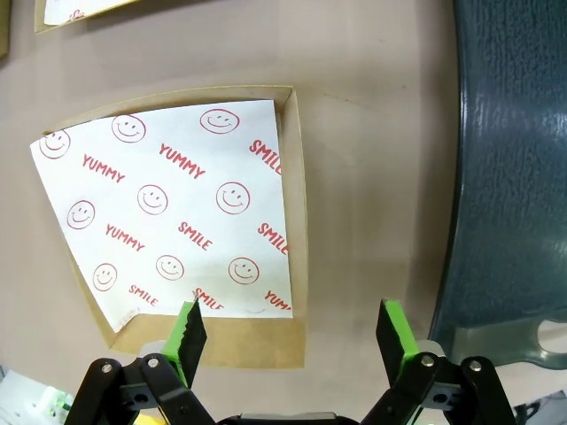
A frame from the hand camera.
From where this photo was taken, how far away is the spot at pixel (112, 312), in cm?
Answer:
17.8 centimetres
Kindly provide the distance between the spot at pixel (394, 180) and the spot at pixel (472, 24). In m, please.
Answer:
0.093 metres
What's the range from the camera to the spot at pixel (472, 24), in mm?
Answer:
117 millimetres
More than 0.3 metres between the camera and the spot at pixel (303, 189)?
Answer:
Nope
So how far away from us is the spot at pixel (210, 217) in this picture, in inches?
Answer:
6.6 inches
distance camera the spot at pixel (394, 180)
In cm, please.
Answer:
15.7 centimetres
